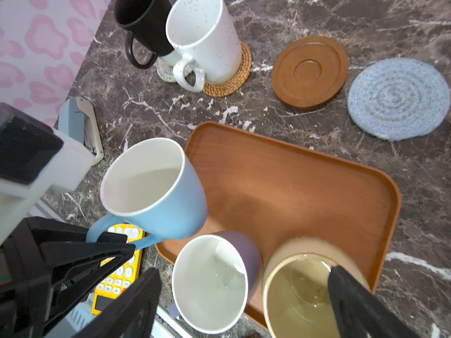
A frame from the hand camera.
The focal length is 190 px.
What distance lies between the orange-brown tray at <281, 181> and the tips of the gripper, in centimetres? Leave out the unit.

19.0

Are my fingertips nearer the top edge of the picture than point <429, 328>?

yes

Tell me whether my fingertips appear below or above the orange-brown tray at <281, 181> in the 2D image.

below

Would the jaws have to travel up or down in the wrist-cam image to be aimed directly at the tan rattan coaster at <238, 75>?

up

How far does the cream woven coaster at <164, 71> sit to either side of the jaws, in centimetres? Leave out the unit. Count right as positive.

-16.2

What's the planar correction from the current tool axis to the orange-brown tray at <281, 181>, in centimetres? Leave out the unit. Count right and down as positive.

[5.5, 4.9]

